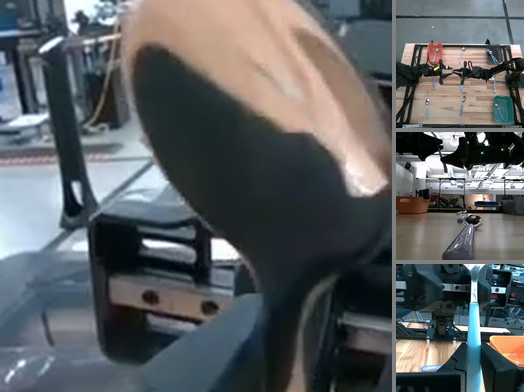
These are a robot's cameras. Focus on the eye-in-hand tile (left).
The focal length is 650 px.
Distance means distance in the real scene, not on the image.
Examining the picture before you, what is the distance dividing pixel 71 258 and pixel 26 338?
0.088 metres

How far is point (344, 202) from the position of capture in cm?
8.1

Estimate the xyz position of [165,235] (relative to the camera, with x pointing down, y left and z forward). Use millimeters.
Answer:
(12, 8, 205)

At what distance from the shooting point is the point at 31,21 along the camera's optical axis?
5330mm

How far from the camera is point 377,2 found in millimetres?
226

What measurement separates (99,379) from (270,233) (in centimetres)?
46.3

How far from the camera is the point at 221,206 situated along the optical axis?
3.34 inches

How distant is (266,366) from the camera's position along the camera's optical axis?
0.304 feet

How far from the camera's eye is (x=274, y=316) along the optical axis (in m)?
0.091

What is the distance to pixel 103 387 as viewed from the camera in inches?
20.46

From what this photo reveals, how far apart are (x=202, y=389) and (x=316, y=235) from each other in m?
0.025

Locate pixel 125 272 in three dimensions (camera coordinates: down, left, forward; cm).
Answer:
(2.4, 2.1, 21.4)

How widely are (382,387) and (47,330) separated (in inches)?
22.30

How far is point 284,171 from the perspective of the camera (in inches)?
3.14

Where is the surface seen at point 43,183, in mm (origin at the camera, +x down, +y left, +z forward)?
(-82, 1049, 4899)

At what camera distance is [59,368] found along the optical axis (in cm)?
52.7
